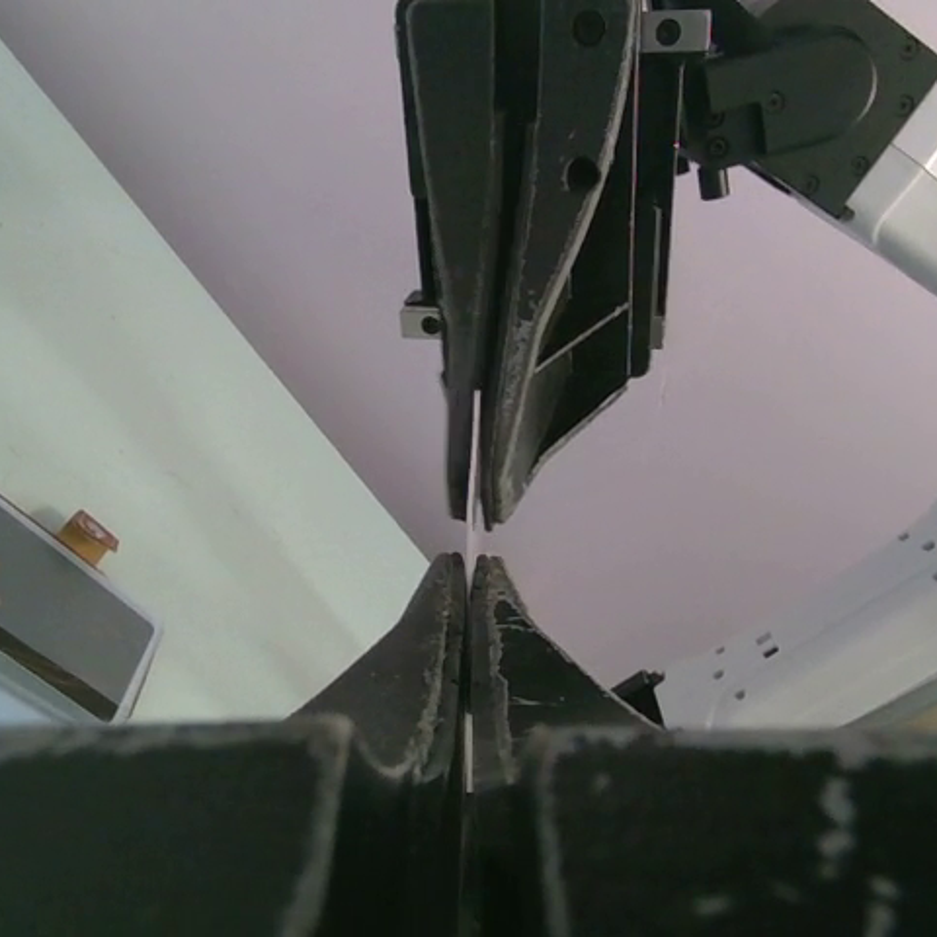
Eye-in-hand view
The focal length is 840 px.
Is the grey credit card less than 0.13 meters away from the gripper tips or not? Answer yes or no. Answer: No.
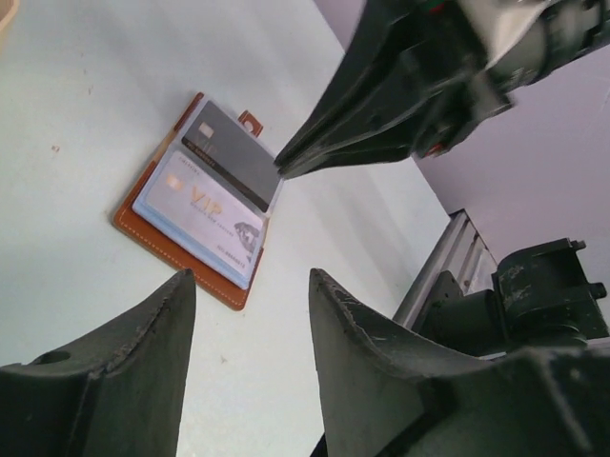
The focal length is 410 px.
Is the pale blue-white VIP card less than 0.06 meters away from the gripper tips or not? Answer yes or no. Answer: No.
